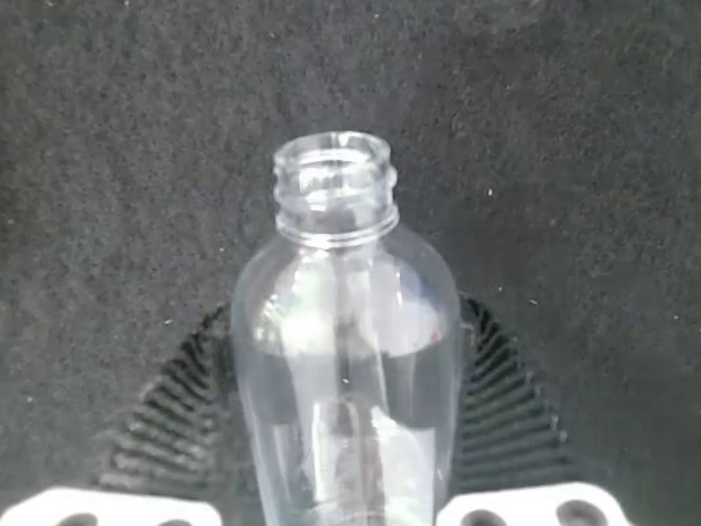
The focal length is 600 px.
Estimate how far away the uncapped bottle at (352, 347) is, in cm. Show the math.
Actual size ≈ 4.3 cm
Edge pixels: (233, 347), (464, 347)
Size in pixels = 464 − 233 = 231 px
Depth = focal length × actual size / size in pixels = 600 × 4.3 / 231 = 11.2 cm
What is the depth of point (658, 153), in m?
0.15
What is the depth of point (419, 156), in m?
0.15
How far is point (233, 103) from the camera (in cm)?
14.6
